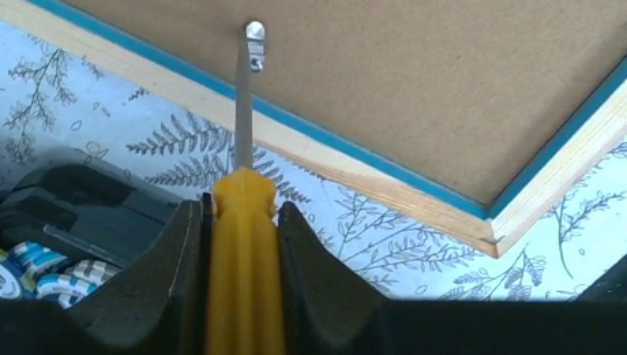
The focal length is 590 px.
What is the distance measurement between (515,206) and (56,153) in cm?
21.9

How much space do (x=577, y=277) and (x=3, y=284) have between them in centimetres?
26.6

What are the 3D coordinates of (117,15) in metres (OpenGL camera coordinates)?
(-0.080, 0.065, -0.227)

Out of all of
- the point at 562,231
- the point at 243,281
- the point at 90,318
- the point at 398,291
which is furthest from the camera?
the point at 398,291

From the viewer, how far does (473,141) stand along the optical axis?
240 millimetres

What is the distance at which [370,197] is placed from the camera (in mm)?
252

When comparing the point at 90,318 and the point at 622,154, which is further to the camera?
the point at 622,154

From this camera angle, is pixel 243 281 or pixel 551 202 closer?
pixel 243 281

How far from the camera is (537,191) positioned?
9.39 inches

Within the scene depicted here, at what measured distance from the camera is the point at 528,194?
240 millimetres

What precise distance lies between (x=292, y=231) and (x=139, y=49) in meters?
0.144

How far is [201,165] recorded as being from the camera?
0.281 meters

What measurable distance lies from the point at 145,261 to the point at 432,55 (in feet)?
0.501

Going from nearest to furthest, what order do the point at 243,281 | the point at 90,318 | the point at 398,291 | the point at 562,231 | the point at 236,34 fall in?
1. the point at 90,318
2. the point at 243,281
3. the point at 236,34
4. the point at 562,231
5. the point at 398,291

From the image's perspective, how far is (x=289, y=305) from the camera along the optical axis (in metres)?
0.088

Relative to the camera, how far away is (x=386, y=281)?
12.13 inches

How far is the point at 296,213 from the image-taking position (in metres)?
0.133

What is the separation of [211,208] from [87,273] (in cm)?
14.6

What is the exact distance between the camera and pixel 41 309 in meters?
0.033

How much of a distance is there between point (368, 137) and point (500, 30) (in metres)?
0.066

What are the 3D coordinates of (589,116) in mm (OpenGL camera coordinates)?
(98, 22, -218)

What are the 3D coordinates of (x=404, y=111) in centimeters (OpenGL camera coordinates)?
(3.5, 2.7, -23.6)

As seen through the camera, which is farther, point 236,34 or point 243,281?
point 236,34
